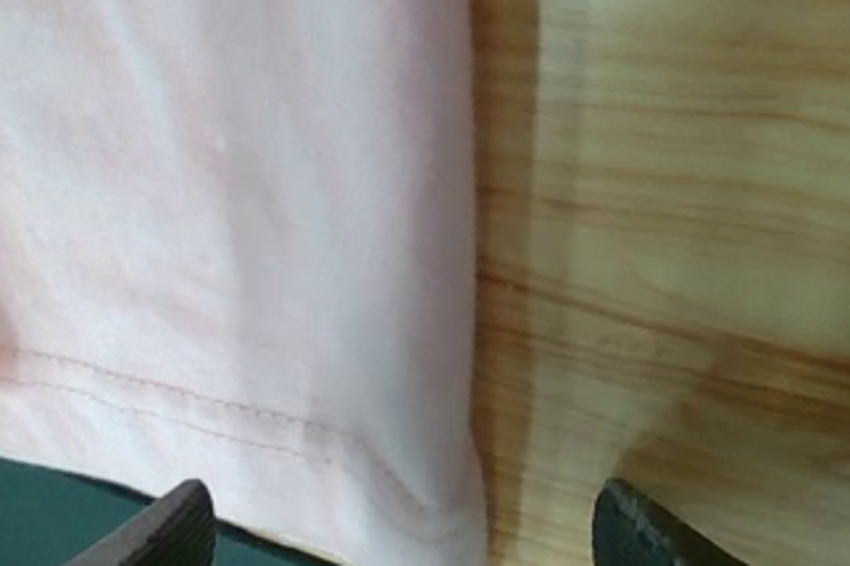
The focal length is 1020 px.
the pink cloth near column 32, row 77 separation from fingertips (inches):
3.5
